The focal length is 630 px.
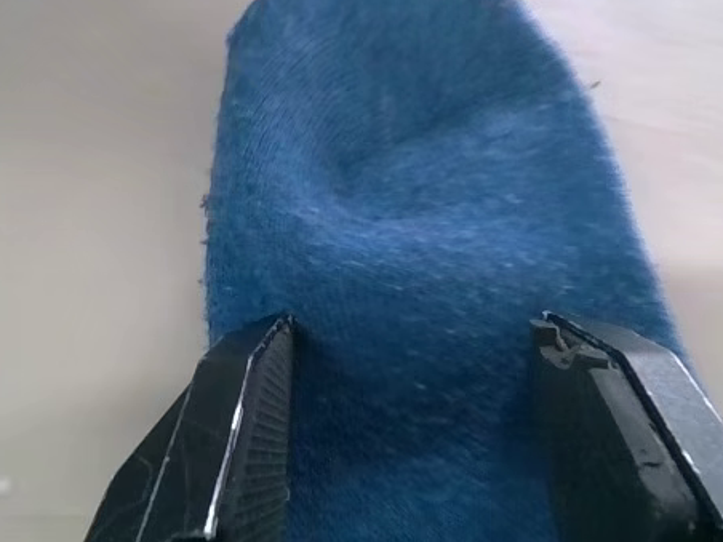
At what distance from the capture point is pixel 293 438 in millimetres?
96

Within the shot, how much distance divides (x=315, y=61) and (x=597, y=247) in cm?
6.3

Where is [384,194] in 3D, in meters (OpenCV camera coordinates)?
(0.004, -0.014, 0.114)

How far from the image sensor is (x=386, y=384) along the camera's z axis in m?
0.097

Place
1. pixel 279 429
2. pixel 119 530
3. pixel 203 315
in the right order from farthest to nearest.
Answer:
pixel 203 315 → pixel 279 429 → pixel 119 530

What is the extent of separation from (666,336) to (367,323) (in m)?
0.049

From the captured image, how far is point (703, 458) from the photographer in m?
0.063

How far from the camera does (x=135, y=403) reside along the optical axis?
10.3 cm

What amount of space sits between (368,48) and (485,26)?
24 mm

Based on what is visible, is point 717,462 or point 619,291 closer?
point 717,462

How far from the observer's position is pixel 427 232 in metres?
0.106

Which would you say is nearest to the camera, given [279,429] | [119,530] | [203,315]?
[119,530]

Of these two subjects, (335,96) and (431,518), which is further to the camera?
(335,96)

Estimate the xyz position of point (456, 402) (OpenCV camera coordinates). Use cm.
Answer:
(1.4, 2.0, 9.7)

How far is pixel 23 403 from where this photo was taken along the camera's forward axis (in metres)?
0.111

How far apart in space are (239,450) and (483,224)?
59 mm

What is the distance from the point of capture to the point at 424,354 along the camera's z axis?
9.7 centimetres

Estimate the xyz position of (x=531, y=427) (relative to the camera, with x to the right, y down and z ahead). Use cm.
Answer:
(2.6, 2.4, 9.6)

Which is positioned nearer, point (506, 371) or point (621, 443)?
point (621, 443)

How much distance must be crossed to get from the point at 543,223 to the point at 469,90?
0.109 feet

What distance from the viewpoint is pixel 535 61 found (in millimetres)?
127

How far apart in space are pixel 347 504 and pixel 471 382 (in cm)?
2.6

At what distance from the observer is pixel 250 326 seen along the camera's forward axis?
91 millimetres
